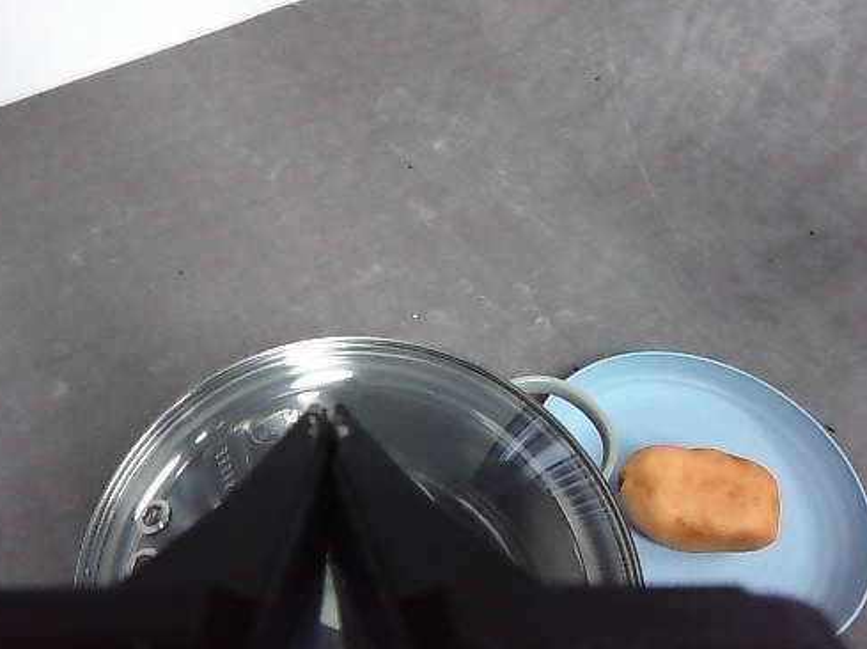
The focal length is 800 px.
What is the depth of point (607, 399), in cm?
55.0
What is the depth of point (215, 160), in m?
0.73
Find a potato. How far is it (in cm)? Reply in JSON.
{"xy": [701, 499], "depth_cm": 45.5}
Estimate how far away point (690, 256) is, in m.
0.64
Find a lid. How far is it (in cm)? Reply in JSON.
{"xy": [456, 426], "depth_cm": 43.9}
